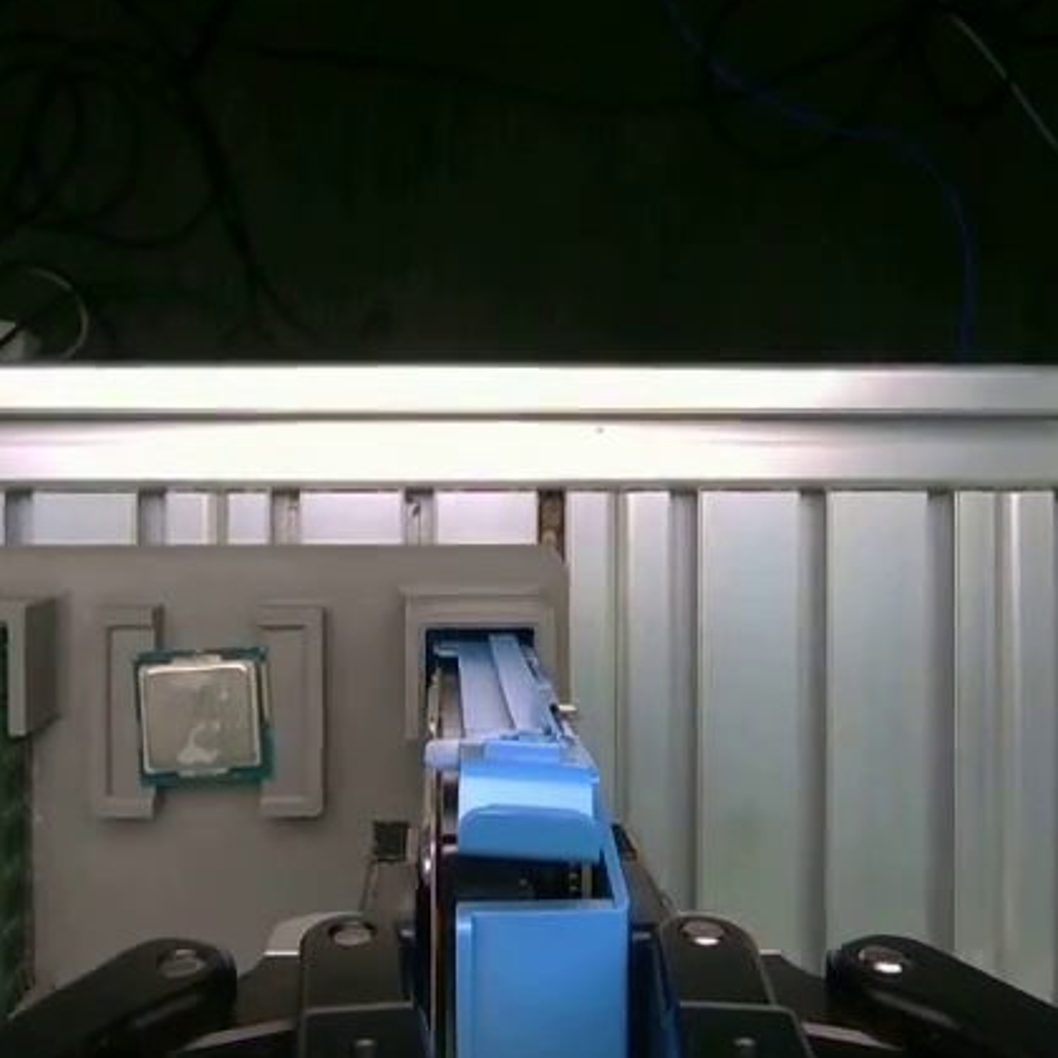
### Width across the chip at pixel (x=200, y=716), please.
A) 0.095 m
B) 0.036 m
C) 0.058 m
B)

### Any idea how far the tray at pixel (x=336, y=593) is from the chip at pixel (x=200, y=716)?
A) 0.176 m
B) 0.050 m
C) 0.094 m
B)

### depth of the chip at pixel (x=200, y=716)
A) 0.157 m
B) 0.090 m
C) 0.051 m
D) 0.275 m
D)

